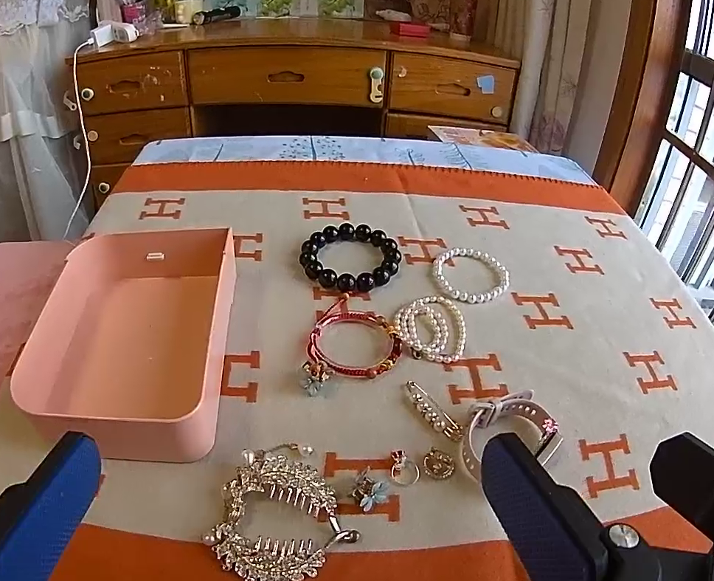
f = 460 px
Is the bar clip at <428, 410> further back in the scene than the wooden desk at <289, 82>? Nope
I'd like to know the distance between the spot at <107, 260> and the spot at <358, 490>. A rough figure will do. Use a full sentence. As the crow flies, the spot at <107, 260> to the spot at <358, 490> is 27 centimetres.
depth check: the empty pink box at <133, 336> vs the rhinestone hair comb at <270, 511>, which is farther
Use a full sentence. Between the empty pink box at <133, 336> and the rhinestone hair comb at <270, 511>, the object deeper in the scene is the empty pink box.
How far is the spot at <26, 193> from where the picture was taken? A rough figure will do. Use a full sentence. The range from the camera to the spot at <26, 193> is 101 centimetres.
